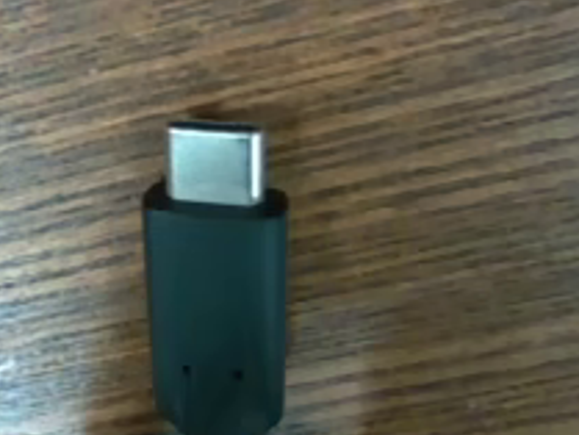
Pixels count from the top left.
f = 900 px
### Could you estimate how far point 67,156 is from the camera?
about 7.8 cm

### Checking: how far is point 538,54 from my camera right now?
about 7.5 cm

### If you measured straight from point 560,250 to point 67,156 with a ruler, what would you get?
about 4.5 cm

